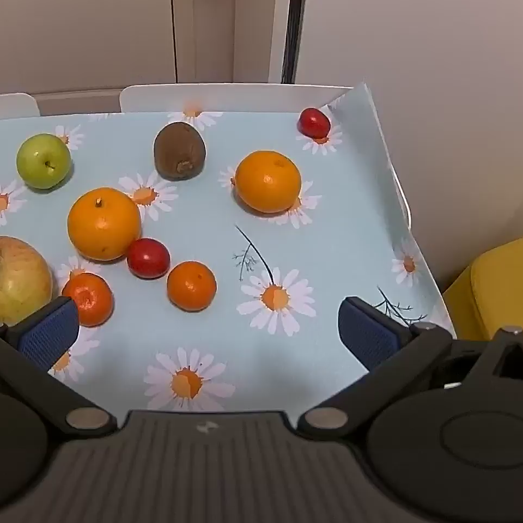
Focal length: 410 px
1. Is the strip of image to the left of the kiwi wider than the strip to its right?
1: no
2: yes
1
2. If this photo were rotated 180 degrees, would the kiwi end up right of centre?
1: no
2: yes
2
